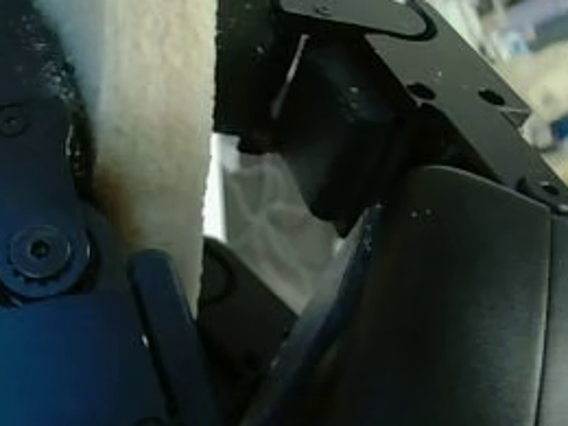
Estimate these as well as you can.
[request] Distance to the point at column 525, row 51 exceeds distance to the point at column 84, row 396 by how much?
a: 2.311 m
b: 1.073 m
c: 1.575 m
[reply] a
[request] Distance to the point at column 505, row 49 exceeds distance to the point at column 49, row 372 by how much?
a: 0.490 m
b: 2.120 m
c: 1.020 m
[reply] b
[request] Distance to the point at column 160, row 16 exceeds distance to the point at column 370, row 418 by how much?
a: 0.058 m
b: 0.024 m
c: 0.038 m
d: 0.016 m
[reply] c
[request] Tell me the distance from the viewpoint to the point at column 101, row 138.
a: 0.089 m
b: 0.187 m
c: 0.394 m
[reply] a
